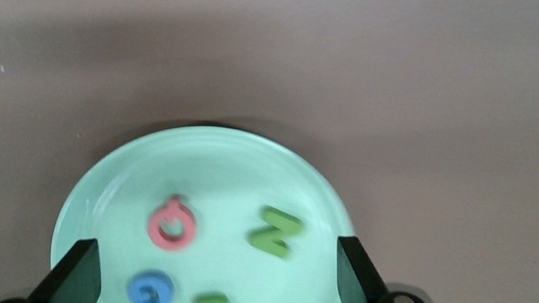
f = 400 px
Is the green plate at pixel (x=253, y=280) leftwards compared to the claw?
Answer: No
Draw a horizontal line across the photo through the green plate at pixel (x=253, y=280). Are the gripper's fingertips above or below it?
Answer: Above
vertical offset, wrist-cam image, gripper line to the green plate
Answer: 85mm down
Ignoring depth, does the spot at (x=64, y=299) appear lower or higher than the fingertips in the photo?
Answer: Lower
